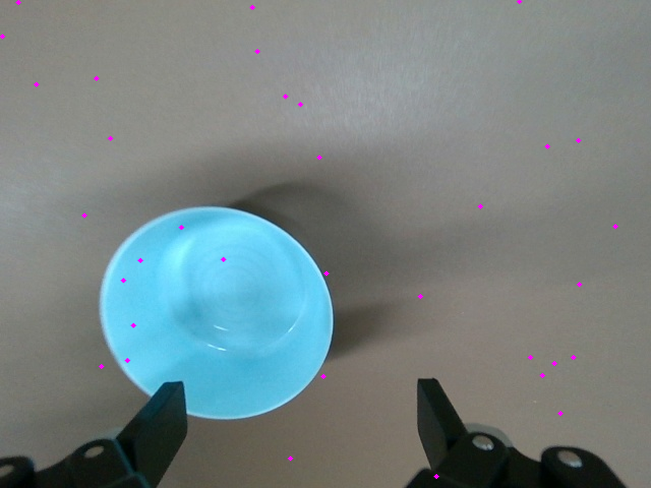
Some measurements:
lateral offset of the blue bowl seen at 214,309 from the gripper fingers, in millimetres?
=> 61 mm to the left.
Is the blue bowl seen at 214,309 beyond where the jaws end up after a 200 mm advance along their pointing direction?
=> No.
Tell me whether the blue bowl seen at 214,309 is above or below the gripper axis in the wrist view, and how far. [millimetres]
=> 8 mm up.
